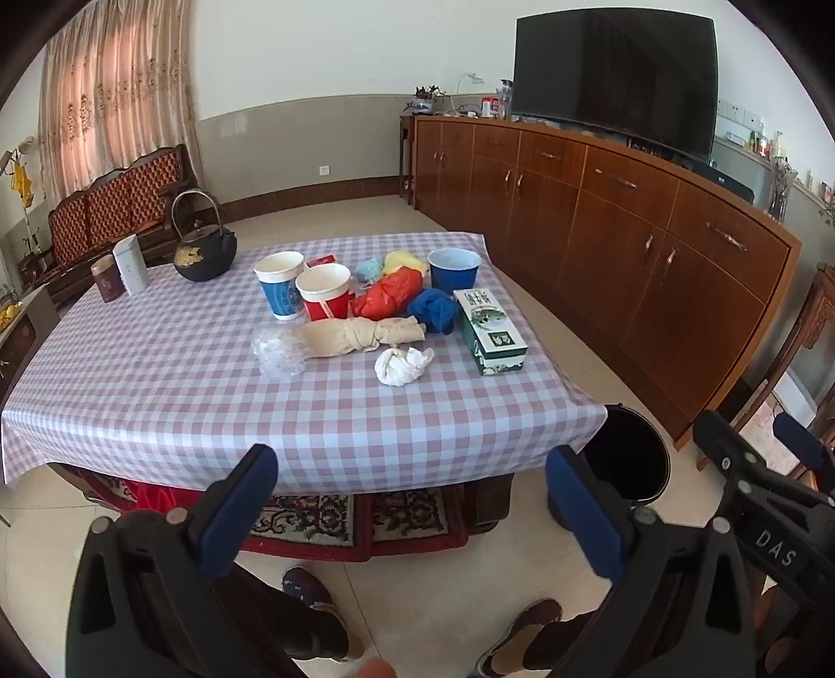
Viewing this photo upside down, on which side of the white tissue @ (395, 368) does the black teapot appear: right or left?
right
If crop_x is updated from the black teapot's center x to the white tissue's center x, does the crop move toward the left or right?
right
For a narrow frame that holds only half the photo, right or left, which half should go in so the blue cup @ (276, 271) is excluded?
right
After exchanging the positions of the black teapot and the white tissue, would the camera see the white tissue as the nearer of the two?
no
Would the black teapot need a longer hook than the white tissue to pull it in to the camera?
yes
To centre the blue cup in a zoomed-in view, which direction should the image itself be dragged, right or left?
right
